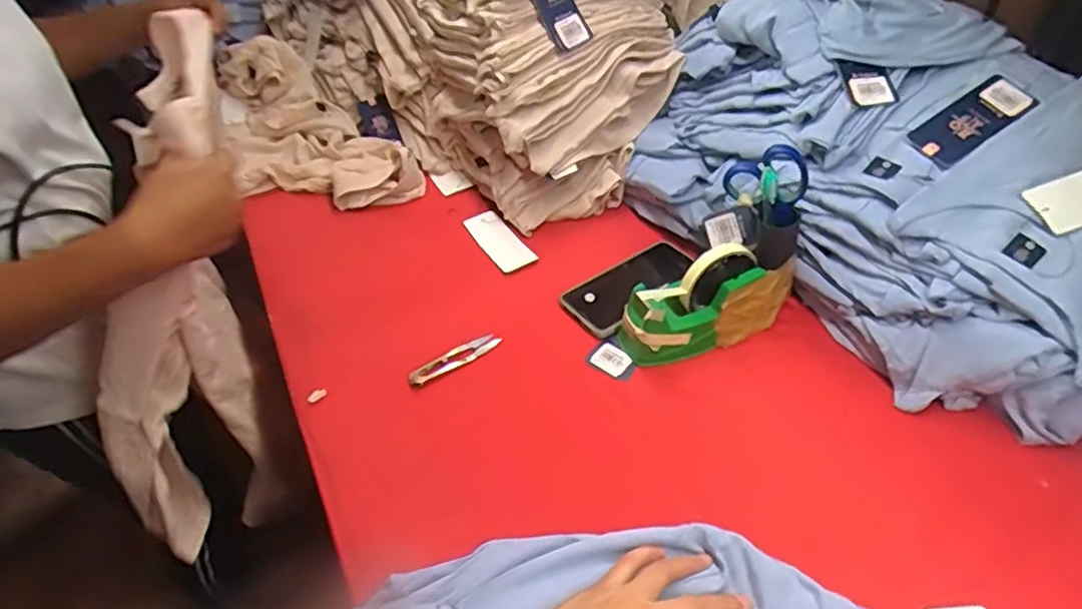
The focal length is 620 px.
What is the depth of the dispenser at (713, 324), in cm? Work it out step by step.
Opposite edges: (620, 346), (793, 264)
Real span ≈ 19.4 cm
Span in pixels = √((793 − 620)² + (346 − 264)²) = 191 px
Distance from the camera = focal length × real span / span in pixels = 620 × 19.4 / 191 = 63.0 cm
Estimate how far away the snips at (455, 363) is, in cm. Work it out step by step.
Opposite edges: (408, 382), (501, 337)
Real span ≈ 10.5 cm
Span in pixels = √((501 − 408)² + (382 − 337)²) = 103 px
Distance from the camera = focal length × real span / span in pixels = 620 × 10.5 / 103 = 63.2 cm
